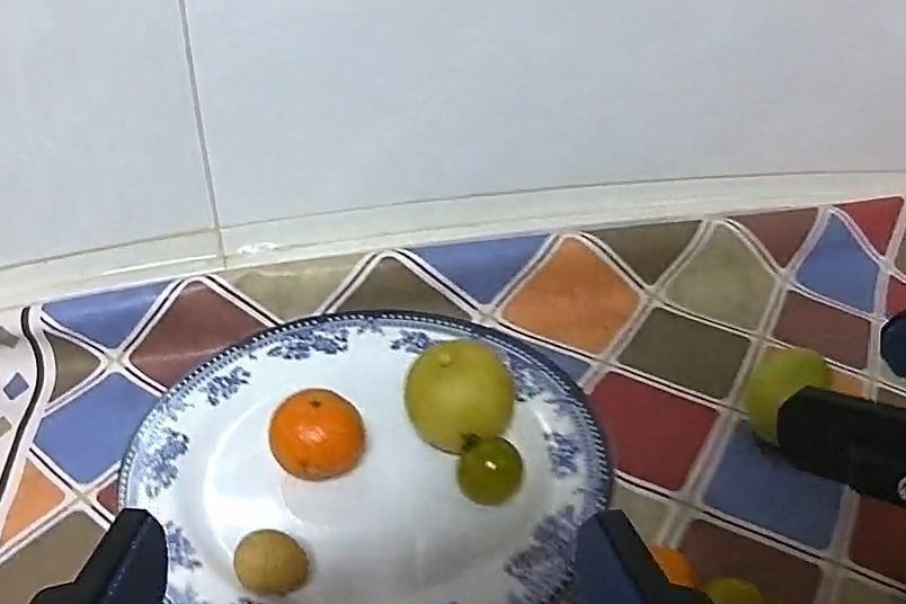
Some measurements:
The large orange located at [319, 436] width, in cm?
about 4.1 centimeters
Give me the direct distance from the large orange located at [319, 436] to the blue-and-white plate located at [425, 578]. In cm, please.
about 7.5 centimeters
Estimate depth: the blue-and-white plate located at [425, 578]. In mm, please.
about 256 millimeters
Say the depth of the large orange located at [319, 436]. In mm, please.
about 291 millimeters
